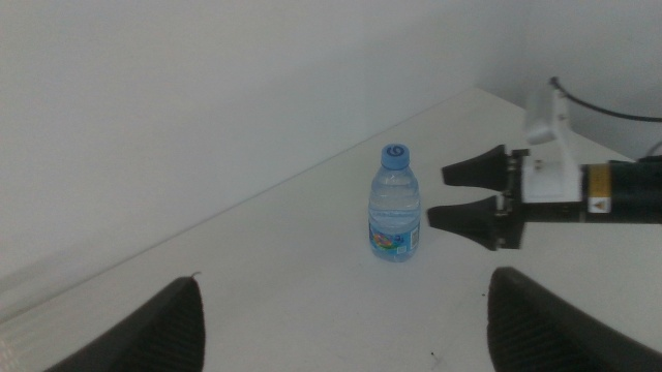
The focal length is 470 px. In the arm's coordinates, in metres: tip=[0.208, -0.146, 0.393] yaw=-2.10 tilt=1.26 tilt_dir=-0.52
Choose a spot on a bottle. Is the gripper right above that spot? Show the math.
Bottle: at (394, 216)
Spot straight below the gripper: below the image
Offset right in the image ~ 0.053 m
Offset up in the image ~ 0.314 m
Image right, in the arm's axes = (cos(yaw), sin(yaw)) = (cos(-2.10), sin(-2.10)) = (-0.505, -0.863)
Image up, in the arm's axes = (-sin(yaw), cos(yaw)) = (0.863, -0.505)
Move = offset right * image right + offset up * image up = 0.053 * (-0.505, -0.863) + 0.314 * (0.863, -0.505) = (0.244, -0.204) m
New position = tip + move = (0.208, -0.146) + (0.244, -0.204) = (0.452, -0.350) m
Length of the move = sqrt(0.244**2 + (-0.204)**2) = 0.318 m
Lined up (within 0.02 m)? 0.318 >= 0.02, so no
